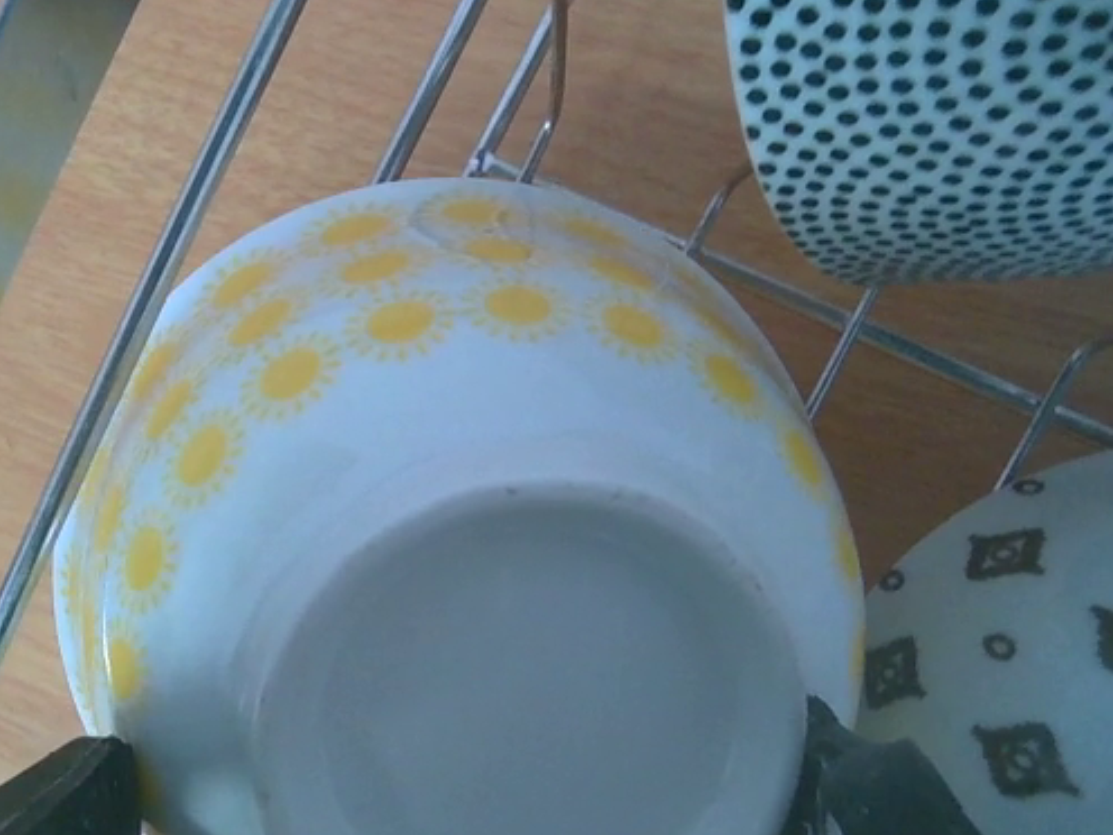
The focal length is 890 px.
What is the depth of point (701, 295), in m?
0.108
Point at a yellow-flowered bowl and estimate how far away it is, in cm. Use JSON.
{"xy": [456, 560], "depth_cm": 8.1}
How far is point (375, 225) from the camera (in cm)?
10.5
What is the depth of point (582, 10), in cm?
17.9
